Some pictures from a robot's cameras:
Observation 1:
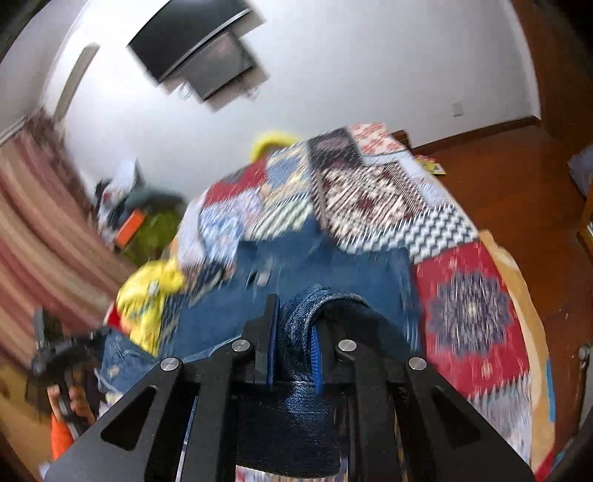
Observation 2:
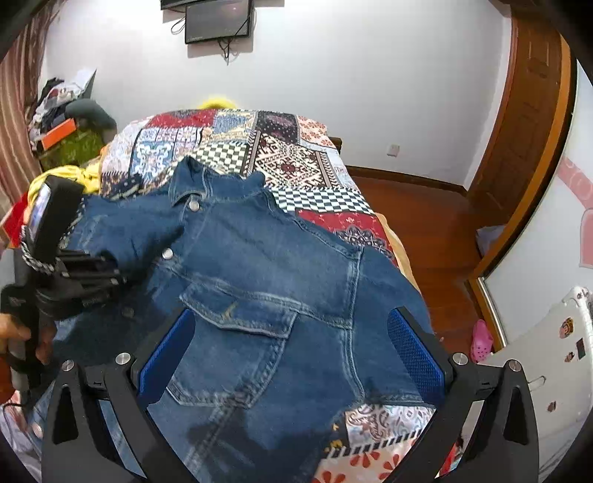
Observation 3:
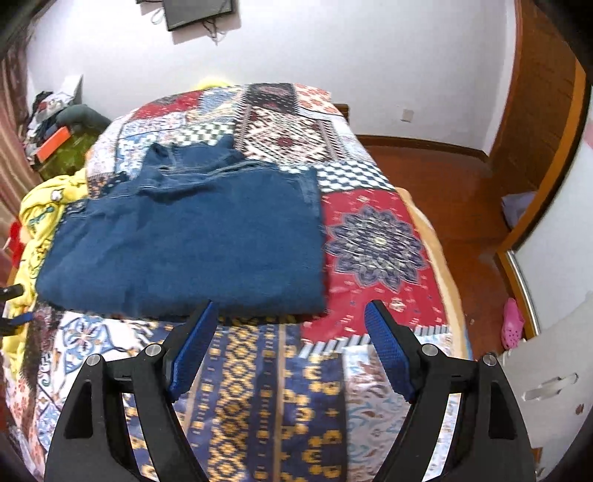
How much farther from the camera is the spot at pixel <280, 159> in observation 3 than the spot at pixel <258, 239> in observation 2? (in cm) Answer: 8.0 cm.
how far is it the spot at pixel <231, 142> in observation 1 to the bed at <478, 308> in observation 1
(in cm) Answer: 148.1 cm.
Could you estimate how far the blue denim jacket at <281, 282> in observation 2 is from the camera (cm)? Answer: 27.9 cm.
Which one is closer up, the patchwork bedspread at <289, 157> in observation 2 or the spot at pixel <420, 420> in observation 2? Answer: The spot at pixel <420, 420> in observation 2.
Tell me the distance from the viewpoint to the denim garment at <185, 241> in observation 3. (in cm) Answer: 22.6 cm.
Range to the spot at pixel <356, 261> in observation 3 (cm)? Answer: 23.0 cm.
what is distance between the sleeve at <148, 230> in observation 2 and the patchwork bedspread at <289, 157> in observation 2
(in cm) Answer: 42.0 cm.
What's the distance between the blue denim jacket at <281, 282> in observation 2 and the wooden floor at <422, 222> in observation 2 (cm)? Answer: 136.2 cm.
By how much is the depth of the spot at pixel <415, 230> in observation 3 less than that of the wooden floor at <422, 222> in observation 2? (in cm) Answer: 104.2 cm.
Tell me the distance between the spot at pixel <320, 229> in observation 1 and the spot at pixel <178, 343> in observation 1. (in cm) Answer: 36.7 cm.
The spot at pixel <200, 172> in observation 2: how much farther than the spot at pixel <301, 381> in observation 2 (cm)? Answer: 21.6 cm.
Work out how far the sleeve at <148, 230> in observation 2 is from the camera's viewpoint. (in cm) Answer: 30.7 cm.
